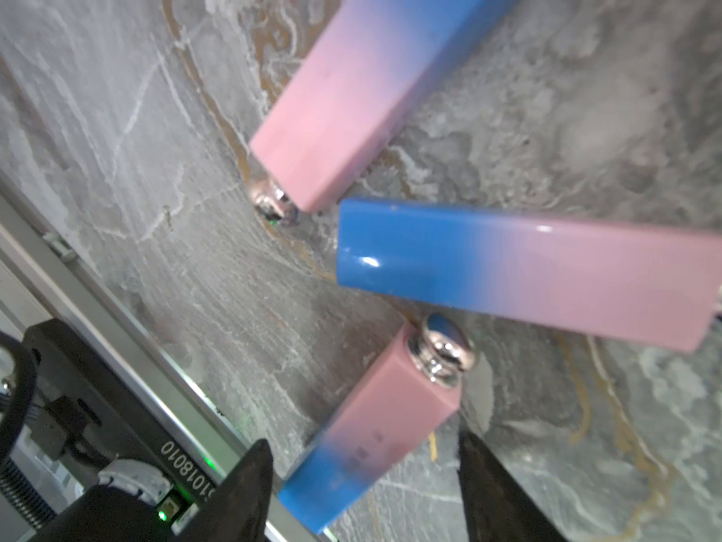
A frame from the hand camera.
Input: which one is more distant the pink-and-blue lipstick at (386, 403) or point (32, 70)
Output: Point (32, 70) is farther.
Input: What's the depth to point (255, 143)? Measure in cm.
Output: Point (255, 143) sits about 6.7 centimeters away.
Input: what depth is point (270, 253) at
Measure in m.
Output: Roughly 0.096 meters.
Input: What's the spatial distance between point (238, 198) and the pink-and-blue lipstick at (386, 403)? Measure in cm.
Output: Straight line: 7.1 centimeters.
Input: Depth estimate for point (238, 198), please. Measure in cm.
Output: About 9.5 centimeters from the camera.
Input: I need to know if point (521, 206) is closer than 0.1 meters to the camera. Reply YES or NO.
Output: YES
